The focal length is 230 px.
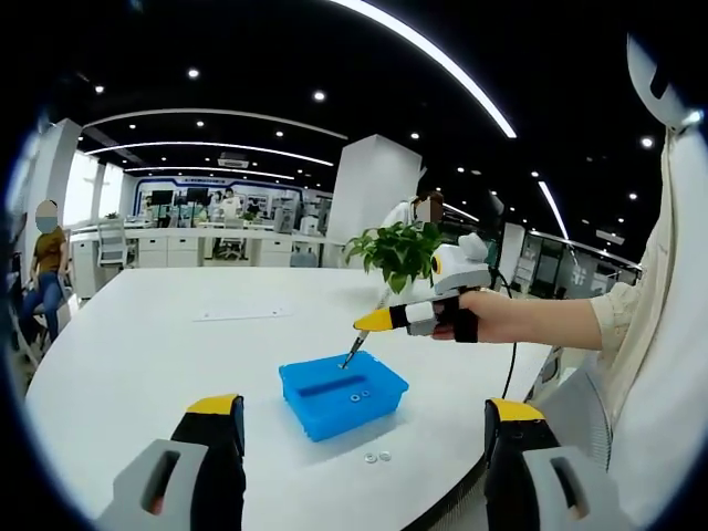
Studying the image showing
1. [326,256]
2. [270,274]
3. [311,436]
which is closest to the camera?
[311,436]

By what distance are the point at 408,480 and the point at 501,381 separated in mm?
359

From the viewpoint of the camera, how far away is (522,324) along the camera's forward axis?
0.235 m

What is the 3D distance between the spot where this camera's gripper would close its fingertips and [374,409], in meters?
0.221

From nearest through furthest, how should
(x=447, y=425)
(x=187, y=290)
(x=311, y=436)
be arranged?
(x=311, y=436) < (x=447, y=425) < (x=187, y=290)

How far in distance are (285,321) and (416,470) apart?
482mm

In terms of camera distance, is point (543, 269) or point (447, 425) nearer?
point (447, 425)

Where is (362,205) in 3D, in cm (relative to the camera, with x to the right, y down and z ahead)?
(-6.5, -108.1, 297.7)

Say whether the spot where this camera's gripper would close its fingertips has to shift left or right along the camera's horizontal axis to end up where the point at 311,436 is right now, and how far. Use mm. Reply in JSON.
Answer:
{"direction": "left", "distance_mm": 75}

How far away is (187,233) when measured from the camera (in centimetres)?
196.4

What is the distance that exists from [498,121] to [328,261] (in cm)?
309.8

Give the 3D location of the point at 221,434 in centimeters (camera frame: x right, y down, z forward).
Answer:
(-5.3, 5.4, 6.0)

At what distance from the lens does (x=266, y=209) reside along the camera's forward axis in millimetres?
5166

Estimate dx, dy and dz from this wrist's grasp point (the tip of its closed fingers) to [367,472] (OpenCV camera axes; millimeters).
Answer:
(-3, 168, 102)

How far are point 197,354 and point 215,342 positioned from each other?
6.0cm

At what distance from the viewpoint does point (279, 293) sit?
2.573 ft

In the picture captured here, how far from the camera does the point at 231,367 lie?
0.355 m

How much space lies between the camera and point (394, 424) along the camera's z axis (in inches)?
12.26

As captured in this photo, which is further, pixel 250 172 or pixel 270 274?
pixel 250 172

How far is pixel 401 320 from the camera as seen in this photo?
0.896ft

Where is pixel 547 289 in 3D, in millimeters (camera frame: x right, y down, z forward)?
(4240, 64, 4325)

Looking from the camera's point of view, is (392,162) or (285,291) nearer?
(285,291)

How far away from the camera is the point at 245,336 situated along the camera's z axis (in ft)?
1.538

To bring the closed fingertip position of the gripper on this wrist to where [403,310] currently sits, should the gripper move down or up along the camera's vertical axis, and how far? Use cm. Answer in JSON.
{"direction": "up", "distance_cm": 3.0}

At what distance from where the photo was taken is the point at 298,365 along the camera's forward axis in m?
0.333

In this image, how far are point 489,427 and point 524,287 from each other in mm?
5884

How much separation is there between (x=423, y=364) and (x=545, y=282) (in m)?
5.621
